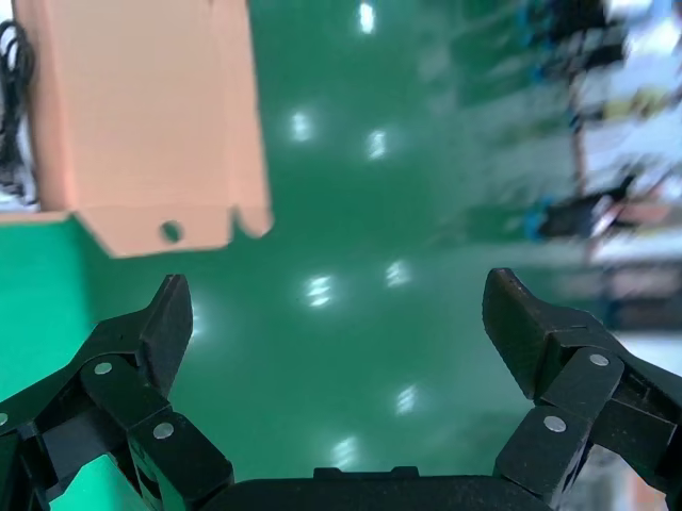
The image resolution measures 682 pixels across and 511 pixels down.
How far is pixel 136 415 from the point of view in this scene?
8.3 cm

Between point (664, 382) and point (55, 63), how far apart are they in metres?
0.44

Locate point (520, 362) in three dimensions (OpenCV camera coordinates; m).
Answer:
(0.048, 0.029, 0.129)

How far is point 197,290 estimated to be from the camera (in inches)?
21.58

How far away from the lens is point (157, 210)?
42.6cm

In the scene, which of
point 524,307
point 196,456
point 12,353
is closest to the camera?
point 196,456

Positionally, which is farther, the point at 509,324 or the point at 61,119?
the point at 61,119

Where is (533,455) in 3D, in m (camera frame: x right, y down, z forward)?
(0.031, 0.032, 0.076)

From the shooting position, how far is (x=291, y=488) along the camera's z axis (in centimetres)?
6.8

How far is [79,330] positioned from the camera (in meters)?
0.41

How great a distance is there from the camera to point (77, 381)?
0.10 m

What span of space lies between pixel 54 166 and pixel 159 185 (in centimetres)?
9.0

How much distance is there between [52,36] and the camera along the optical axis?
0.36 metres

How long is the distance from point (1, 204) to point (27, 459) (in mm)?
368

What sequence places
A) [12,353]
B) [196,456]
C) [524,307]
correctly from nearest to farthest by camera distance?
[196,456], [524,307], [12,353]

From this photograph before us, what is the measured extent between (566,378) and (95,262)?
17.23 inches

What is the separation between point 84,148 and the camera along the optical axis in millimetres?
375

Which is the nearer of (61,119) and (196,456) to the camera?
(196,456)

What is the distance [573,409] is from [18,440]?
0.10 metres

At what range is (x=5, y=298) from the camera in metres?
0.36

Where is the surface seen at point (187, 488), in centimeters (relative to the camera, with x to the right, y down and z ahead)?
(-2.4, 3.6, 6.9)

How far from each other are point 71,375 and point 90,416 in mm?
10
